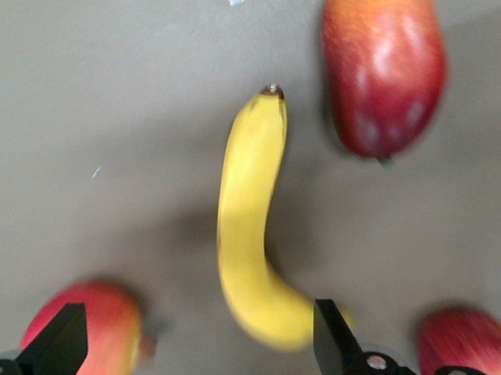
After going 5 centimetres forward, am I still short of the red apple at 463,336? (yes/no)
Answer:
yes
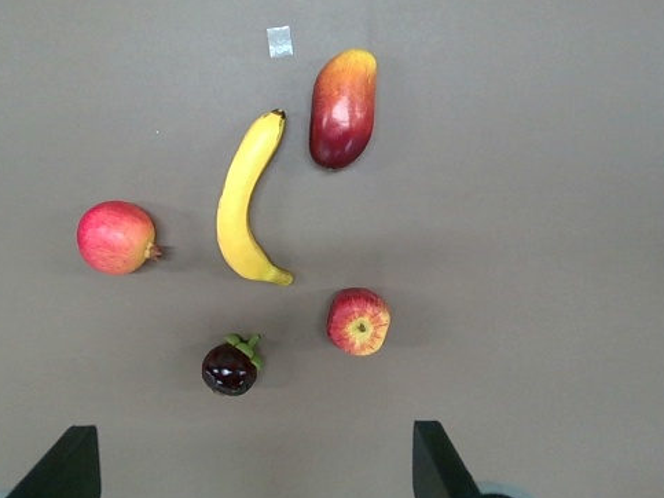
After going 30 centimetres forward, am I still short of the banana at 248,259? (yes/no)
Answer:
yes
